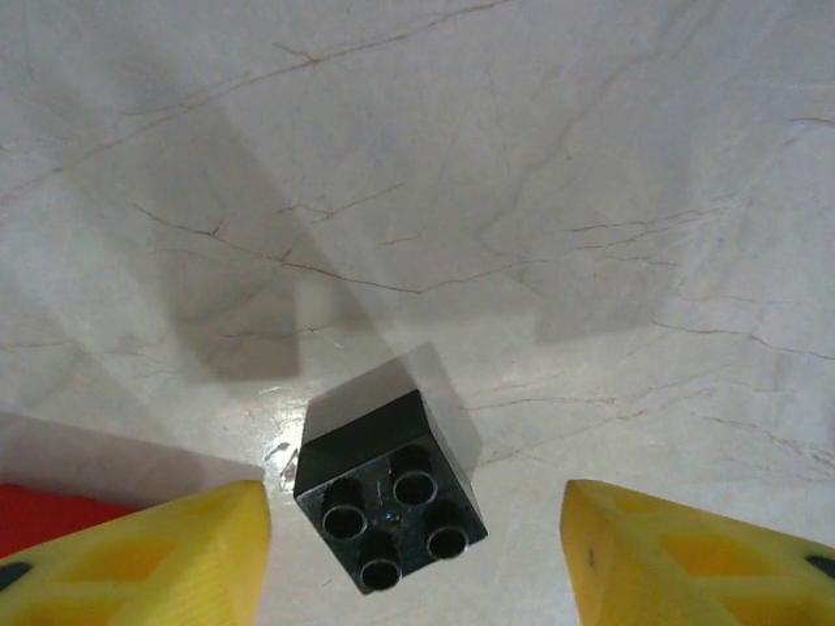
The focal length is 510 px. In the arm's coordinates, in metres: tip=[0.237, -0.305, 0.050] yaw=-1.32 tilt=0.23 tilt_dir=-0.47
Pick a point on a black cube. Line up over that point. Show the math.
Black cube: pixel (389, 509)
Spot straight below the gripper: (405, 473)
Gap right in the image ~ -0.002 m
Gap up in the image ~ -0.010 m
Image right, in the arm's axes = (cos(yaw), sin(yaw)) = (cos(-1.32), sin(-1.32)) = (0.248, -0.969)
Image up, in the arm's axes = (-sin(yaw), cos(yaw)) = (0.969, 0.248)
Move = gap right * image right + gap up * image up = -0.002 * (0.248, -0.969) + (-0.010) * (0.969, 0.248) = (-0.010, -0.001) m
Target = tip + move = (0.237, -0.305) + (-0.010, -0.001) = (0.227, -0.306) m
Distance to move = sqrt((-0.010)**2 + (-0.001)**2) = 0.010 m
Lined up before moving (within 0.02 m)? 0.010 < 0.02, so yes
